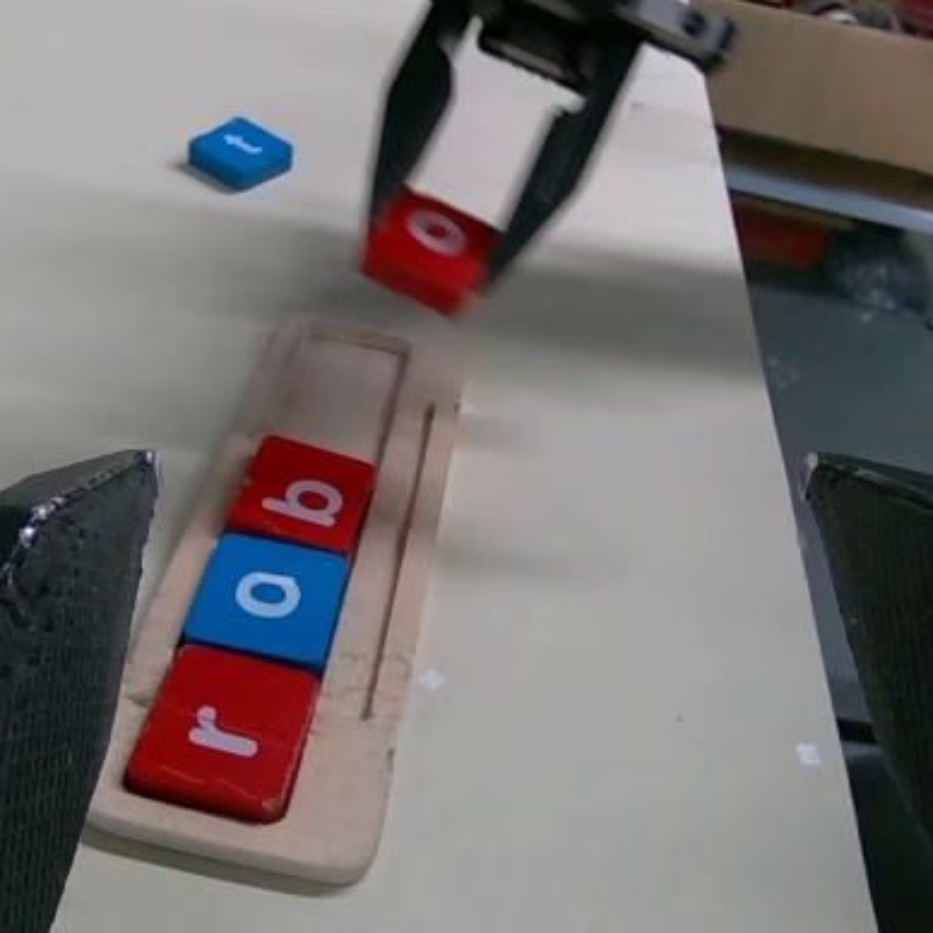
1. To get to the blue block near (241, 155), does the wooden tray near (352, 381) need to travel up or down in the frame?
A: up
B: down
A
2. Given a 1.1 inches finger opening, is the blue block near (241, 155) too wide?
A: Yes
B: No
A
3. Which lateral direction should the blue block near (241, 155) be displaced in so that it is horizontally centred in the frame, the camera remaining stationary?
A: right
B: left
A
